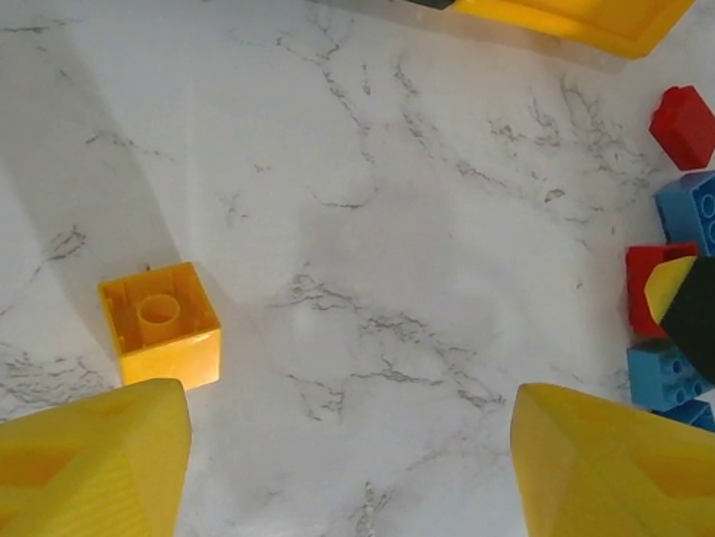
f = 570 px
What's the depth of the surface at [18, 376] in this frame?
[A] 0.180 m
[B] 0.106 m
[A]
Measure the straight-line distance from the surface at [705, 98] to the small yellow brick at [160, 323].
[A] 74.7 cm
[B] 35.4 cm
[B]
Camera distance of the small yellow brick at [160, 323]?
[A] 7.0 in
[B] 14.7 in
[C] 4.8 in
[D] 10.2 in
[A]
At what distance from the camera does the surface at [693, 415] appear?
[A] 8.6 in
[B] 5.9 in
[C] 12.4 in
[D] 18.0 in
[C]
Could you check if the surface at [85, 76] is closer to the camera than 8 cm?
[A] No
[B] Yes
[A]
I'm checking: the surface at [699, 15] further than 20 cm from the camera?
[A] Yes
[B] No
[A]
